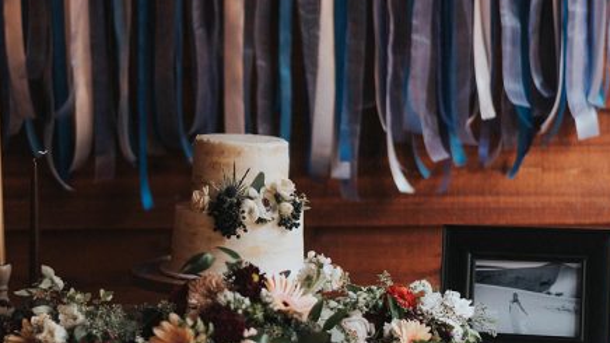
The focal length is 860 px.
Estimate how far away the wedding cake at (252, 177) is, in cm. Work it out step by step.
Edges: (218, 133), (218, 270)
Real size ≈ 17.6 cm
Apparent size = 270 − 133 = 137 px
Distance = focal length × real size ÷ apparent size = 860 × 17.6 ÷ 137 = 110.5 cm
